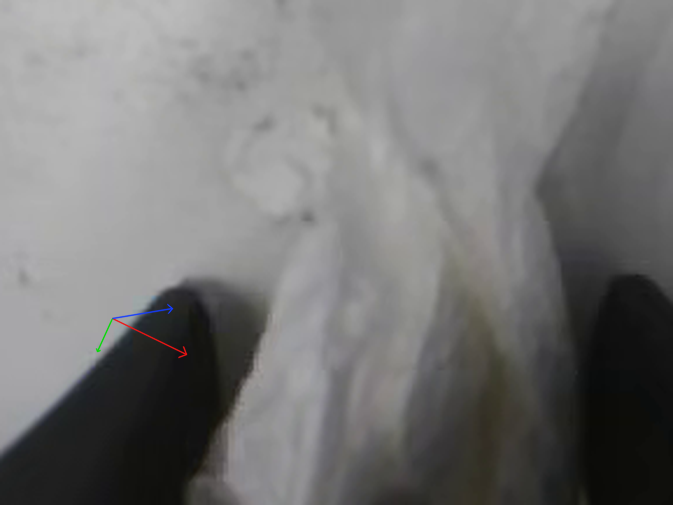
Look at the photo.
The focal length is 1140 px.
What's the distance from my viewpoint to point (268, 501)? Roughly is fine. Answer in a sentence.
Relative to the camera, point (268, 501) sits at a depth of 0.09m.
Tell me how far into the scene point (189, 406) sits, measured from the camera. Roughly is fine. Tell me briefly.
In this image, the depth of point (189, 406) is roughly 0.11m.
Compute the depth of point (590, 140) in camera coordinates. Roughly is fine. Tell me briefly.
The image puts point (590, 140) at a depth of 0.11m.
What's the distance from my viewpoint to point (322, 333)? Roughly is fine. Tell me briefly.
In this image, the depth of point (322, 333) is roughly 0.09m.
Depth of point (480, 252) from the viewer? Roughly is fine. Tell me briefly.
From the viewpoint of this photo, point (480, 252) is 0.10m away.
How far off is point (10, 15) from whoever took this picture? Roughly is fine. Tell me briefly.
The scene depth at point (10, 15) is 0.11m.
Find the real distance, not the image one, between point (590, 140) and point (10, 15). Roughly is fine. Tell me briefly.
Between point (590, 140) and point (10, 15), the distance is 0.06m.
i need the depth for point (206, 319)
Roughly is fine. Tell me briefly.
Point (206, 319) sits 0.11m from the camera.
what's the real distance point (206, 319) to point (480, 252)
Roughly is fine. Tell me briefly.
Taking depth into account, point (206, 319) and point (480, 252) are 0.03m apart.
